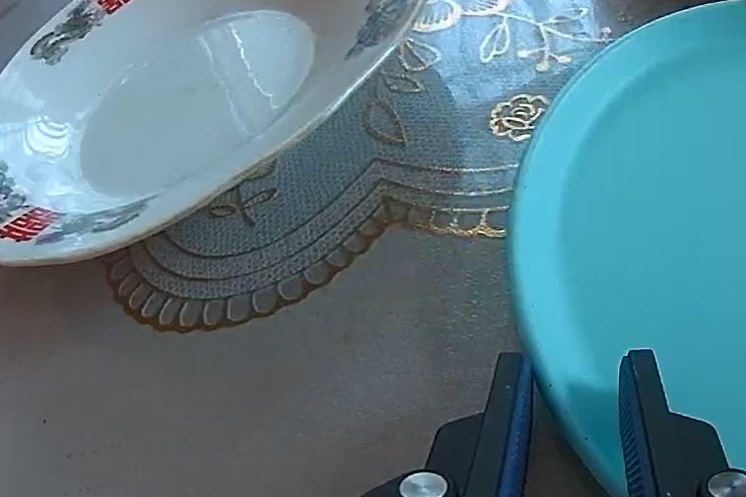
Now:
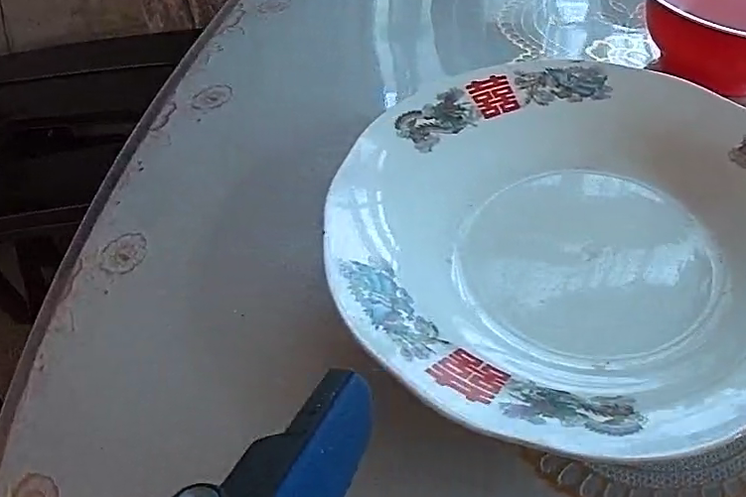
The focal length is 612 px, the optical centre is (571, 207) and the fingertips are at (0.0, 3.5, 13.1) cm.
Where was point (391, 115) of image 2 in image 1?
[28, 45]
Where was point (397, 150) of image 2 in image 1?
[30, 71]
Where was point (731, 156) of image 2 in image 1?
out of view
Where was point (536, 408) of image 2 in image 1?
[66, 230]
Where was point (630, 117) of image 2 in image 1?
out of view
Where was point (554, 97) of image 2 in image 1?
out of view
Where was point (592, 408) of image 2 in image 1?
[112, 214]
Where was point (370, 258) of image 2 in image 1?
out of view
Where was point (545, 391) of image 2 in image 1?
[88, 215]
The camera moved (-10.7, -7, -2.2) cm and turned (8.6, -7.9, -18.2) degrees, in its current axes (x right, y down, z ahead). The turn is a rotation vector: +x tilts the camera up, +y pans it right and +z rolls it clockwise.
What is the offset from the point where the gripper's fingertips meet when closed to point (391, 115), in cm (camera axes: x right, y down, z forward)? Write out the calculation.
In image 1: (28, 45)
Lens distortion: too large to triangulate
Estimated depth ≈ 24.6 cm
Right of the camera ≈ -7.5 cm
Down from the camera ≈ -3.8 cm
From the fingertips = (right, down, depth) - fingertips = (-7.5, -3.8, 24.6) - (0.0, 3.5, 13.1) = (-7.5, -7.3, 11.5) cm
Between the fingers? no
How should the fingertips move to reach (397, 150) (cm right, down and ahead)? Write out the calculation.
In image 1: (30, 71)
Lens distortion: too large to triangulate
Estimated depth ≈ 23.8 cm
Right of the camera ≈ -7.0 cm
Down from the camera ≈ -2.3 cm
From the fingertips = (right, down, depth) - fingertips = (-7.0, -2.3, 23.8) - (0.0, 3.5, 13.1) = (-7.0, -5.8, 10.7) cm
Between the fingers? no
